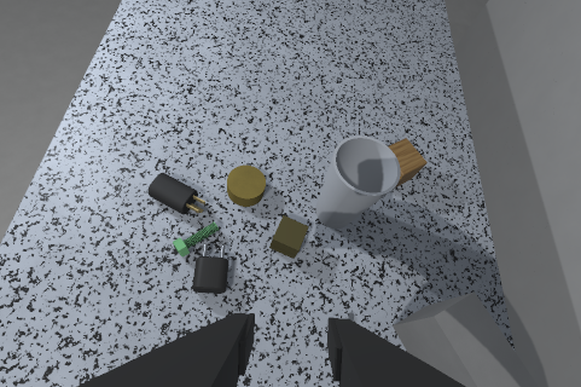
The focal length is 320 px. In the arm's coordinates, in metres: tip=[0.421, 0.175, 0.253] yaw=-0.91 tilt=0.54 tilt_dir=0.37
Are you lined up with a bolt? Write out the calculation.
Bolt: pixel (195, 238)
Going straight down, the gripper lands at: (251, 350)
Error right in the picture ~ -0.074 m
Error up in the picture ~ 0.109 m
Picture right, in the arm's axes = (cos(yaw), sin(yaw)) = (cos(-0.91), sin(-0.91)) = (0.614, -0.790)
Picture up, in the arm's axes = (-sin(yaw), cos(yaw)) = (0.790, 0.614)
Move = error right * picture right + error up * picture up = -0.074 * (0.614, -0.790) + 0.109 * (0.790, 0.614) = (0.041, 0.125) m
Target = tip + move = (0.421, 0.175) + (0.041, 0.125) = (0.462, 0.300) m
Distance to move = sqrt(0.041**2 + 0.125**2) = 0.132 m
Lined up (within 0.02 m)? 0.132 >= 0.02, so no
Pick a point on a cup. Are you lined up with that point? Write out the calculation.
Cup: pixel (360, 171)
Going straight down, the gripper lands at: (251, 350)
Error right in the picture ~ 0.104 m
Error up in the picture ~ 0.194 m
Picture right, in the arm's axes = (cos(yaw), sin(yaw)) = (cos(-0.91), sin(-0.91)) = (0.614, -0.790)
Picture up, in the arm's axes = (-sin(yaw), cos(yaw)) = (0.790, 0.614)
Move = error right * picture right + error up * picture up = 0.104 * (0.614, -0.790) + 0.194 * (0.790, 0.614) = (0.217, 0.037) m
Target = tip + move = (0.421, 0.175) + (0.217, 0.037) = (0.638, 0.212) m
Distance to move = sqrt(0.217**2 + 0.037**2) = 0.220 m
Lined up (within 0.02 m)? 0.220 >= 0.02, so no
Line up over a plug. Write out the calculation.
Plug: pixel (210, 273)
Going straight down, the gripper lands at: (251, 350)
Error right in the picture ~ -0.049 m
Error up in the picture ~ 0.069 m
Picture right, in the arm's axes = (cos(yaw), sin(yaw)) = (cos(-0.91), sin(-0.91)) = (0.614, -0.790)
Picture up, in the arm's axes = (-sin(yaw), cos(yaw)) = (0.790, 0.614)
Move = error right * picture right + error up * picture up = -0.049 * (0.614, -0.790) + 0.069 * (0.790, 0.614) = (0.024, 0.081) m
Target = tip + move = (0.421, 0.175) + (0.024, 0.081) = (0.445, 0.256) m
Distance to move = sqrt(0.024**2 + 0.081**2) = 0.084 m
Already lined up (within 0.02 m)? 0.084 >= 0.02, so no
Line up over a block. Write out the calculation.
Block: pixel (470, 352)
Going straight down, the gripper lands at: (251, 350)
Error right in the picture ~ 0.187 m
Error up in the picture ~ 0.006 m
Picture right, in the arm's axes = (cos(yaw), sin(yaw)) = (cos(-0.91), sin(-0.91)) = (0.614, -0.790)
Picture up, in the arm's axes = (-sin(yaw), cos(yaw)) = (0.790, 0.614)
Move = error right * picture right + error up * picture up = 0.187 * (0.614, -0.790) + 0.006 * (0.790, 0.614) = (0.120, -0.144) m
Target = tip + move = (0.421, 0.175) + (0.120, -0.144) = (0.541, 0.031) m
Distance to move = sqrt(0.120**2 + (-0.144)**2) = 0.187 m
Already lined up (within 0.02 m)? 0.187 >= 0.02, so no
